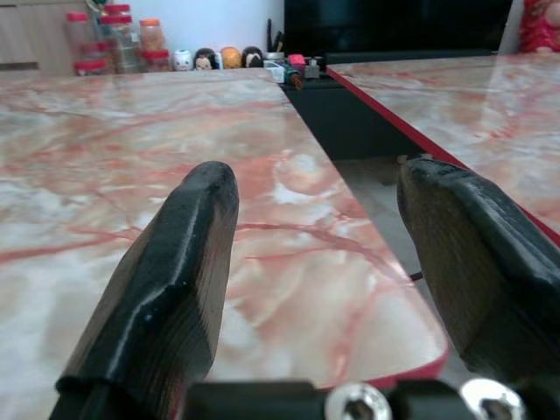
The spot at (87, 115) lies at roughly 57.9 centimeters from the camera.
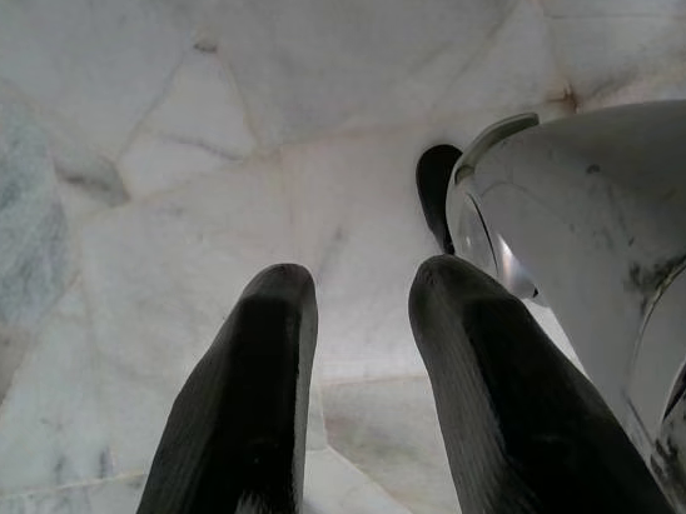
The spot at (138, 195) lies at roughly 68.9 centimeters from the camera.
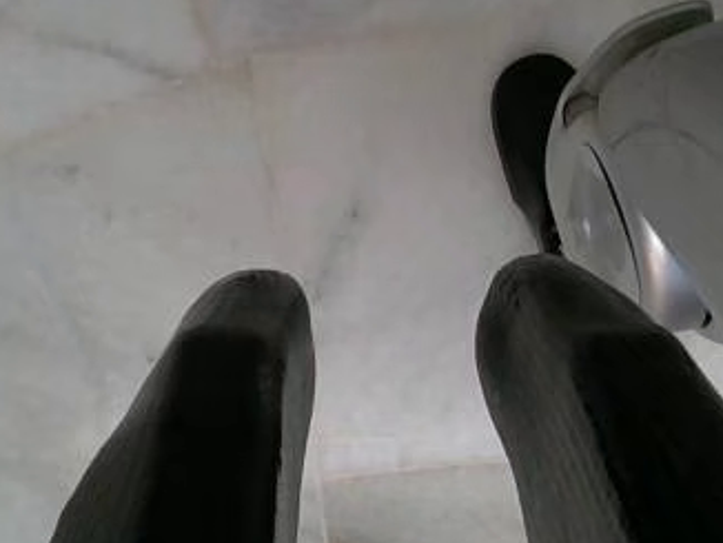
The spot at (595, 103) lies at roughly 37.1 centimeters from the camera.
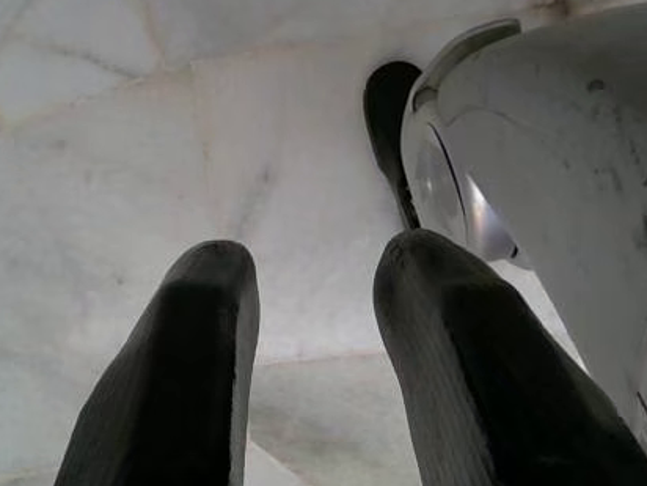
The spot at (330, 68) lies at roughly 62.1 centimeters from the camera.
